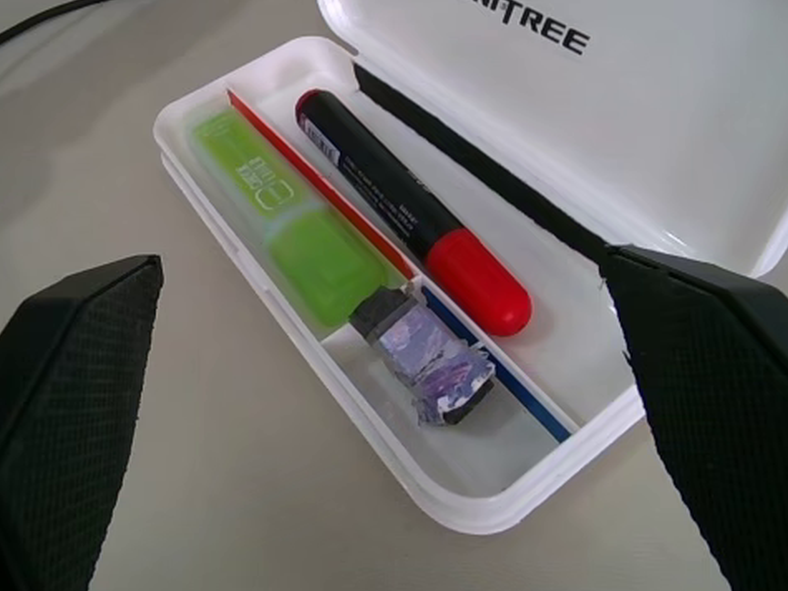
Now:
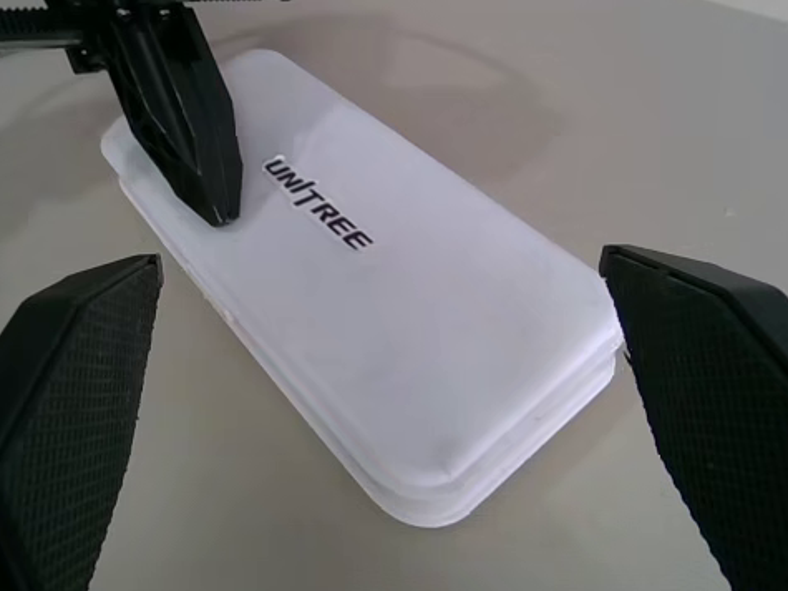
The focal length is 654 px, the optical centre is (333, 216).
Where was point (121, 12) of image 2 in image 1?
moved
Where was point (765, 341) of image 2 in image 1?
on the gripper
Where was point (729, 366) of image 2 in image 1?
on the gripper
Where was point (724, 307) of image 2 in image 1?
on the gripper
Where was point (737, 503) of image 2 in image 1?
on the gripper
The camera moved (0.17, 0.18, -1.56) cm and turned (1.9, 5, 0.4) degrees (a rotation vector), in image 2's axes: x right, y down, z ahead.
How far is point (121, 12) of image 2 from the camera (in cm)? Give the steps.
Match in image 1: it moved, so can't triangulate
Depth by eye ≈ 20.5 cm
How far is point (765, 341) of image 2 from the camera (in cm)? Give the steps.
Match in image 1: it moves with the camera, so can't triangulate
Depth by eye ≈ 6.7 cm
